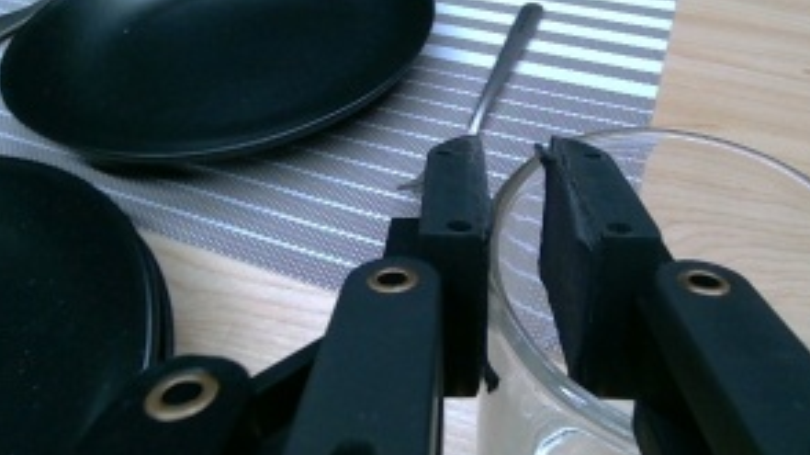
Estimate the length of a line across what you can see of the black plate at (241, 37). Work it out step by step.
Actual size ≈ 20.2 cm
Edge pixels: (4, 91), (431, 6)
Size in the image = √((431 - 4)² + (91 - 6)²) = 435 px
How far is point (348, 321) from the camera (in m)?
0.066
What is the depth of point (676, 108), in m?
0.289
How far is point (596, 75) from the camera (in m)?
0.308
